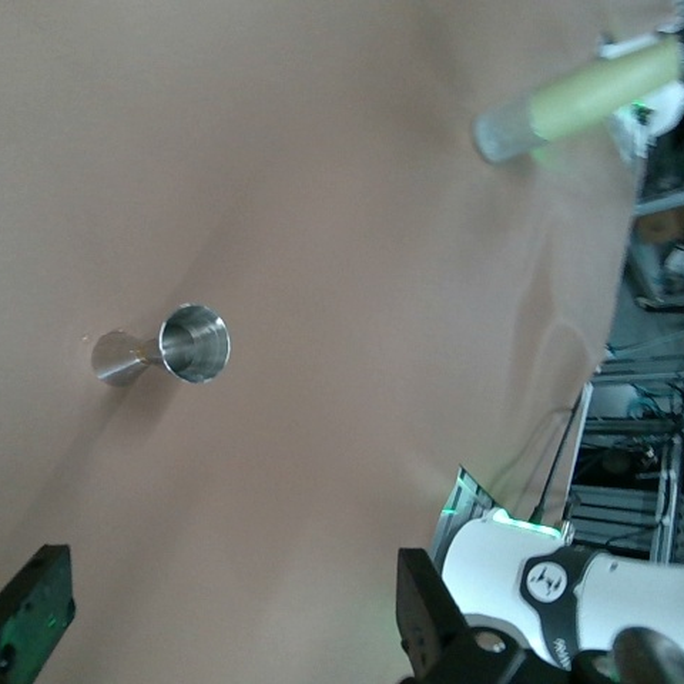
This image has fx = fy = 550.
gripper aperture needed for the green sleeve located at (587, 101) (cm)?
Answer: 6.0 centimetres.
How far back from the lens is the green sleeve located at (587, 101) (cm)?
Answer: 65.0 centimetres.
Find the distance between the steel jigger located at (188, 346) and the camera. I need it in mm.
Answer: 356 millimetres.
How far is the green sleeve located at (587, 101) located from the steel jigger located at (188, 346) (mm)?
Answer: 597 millimetres.
